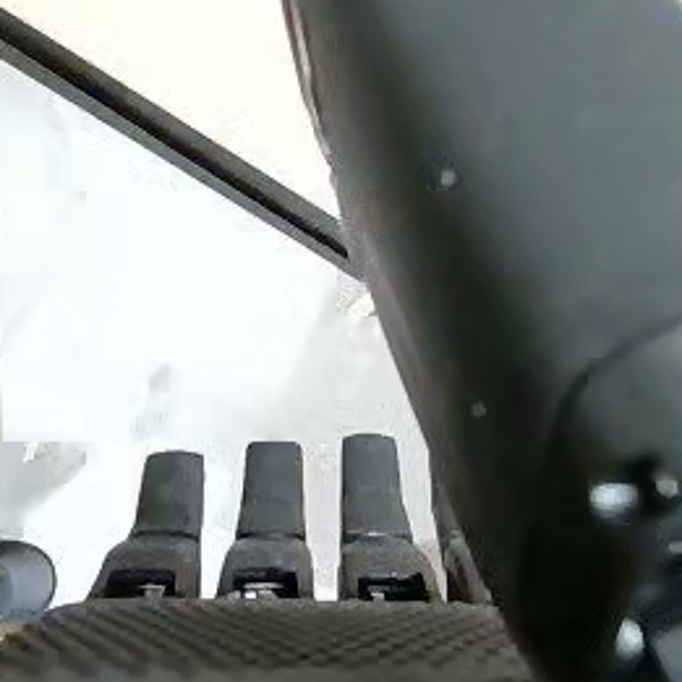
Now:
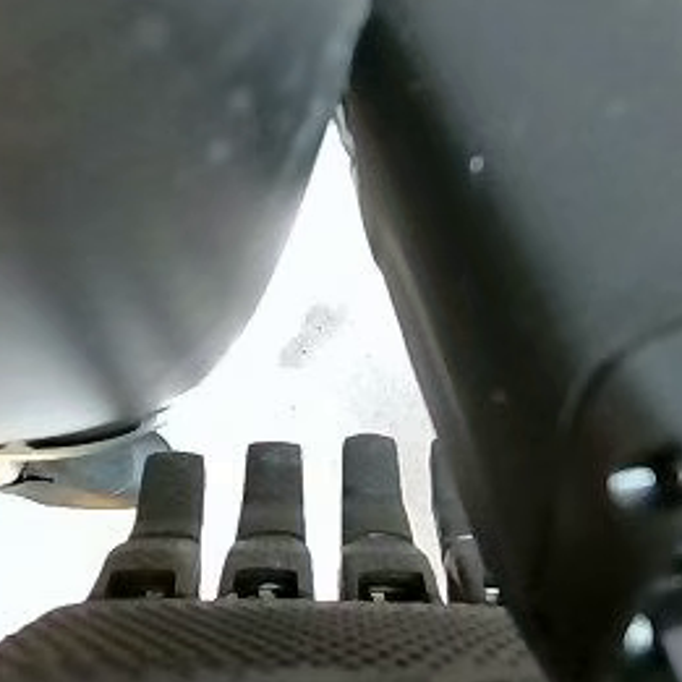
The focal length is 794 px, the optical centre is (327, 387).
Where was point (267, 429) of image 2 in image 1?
hidden
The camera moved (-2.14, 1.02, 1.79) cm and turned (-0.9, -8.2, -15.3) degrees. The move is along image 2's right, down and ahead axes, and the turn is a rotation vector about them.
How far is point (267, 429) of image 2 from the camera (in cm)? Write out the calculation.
Match in image 1: hidden, so can't triangulate
Depth ≈ 61.1 cm
